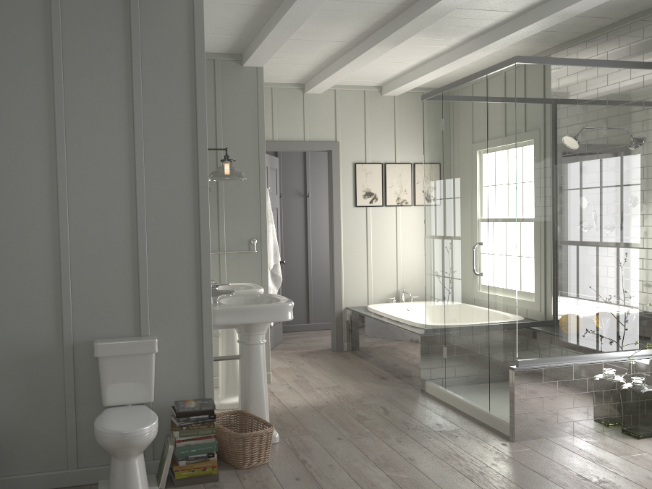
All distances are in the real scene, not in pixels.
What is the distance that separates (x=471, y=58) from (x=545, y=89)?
1.43m

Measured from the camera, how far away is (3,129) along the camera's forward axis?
3.16 meters

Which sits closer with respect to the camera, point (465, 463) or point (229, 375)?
point (465, 463)

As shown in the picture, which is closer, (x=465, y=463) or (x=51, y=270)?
(x=51, y=270)

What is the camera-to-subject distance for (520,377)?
13.2 feet

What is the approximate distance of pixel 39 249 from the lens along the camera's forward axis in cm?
323

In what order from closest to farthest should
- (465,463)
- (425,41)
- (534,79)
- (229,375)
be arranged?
1. (465,463)
2. (534,79)
3. (229,375)
4. (425,41)

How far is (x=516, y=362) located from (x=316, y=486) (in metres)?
1.52

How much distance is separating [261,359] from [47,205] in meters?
1.59

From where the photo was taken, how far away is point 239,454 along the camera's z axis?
3748mm

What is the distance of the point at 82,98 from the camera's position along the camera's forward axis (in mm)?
3277

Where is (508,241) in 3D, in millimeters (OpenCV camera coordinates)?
(1139, -20, 4115)

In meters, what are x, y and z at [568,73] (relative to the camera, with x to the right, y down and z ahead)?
(1.50, -1.06, 4.11)

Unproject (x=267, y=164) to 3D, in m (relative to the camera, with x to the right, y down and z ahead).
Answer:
(-0.63, -0.85, 6.80)

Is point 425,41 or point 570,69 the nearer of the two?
point 570,69

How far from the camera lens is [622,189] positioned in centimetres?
427

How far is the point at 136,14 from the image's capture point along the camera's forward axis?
11.0 feet

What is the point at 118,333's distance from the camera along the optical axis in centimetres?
337

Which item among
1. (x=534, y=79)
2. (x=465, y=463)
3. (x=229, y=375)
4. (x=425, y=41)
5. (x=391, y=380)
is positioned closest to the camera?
(x=465, y=463)

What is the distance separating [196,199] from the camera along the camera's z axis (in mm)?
3485

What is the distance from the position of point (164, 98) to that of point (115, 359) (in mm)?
1415

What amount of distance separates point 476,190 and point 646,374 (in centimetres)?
161

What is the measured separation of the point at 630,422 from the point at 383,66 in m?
3.56
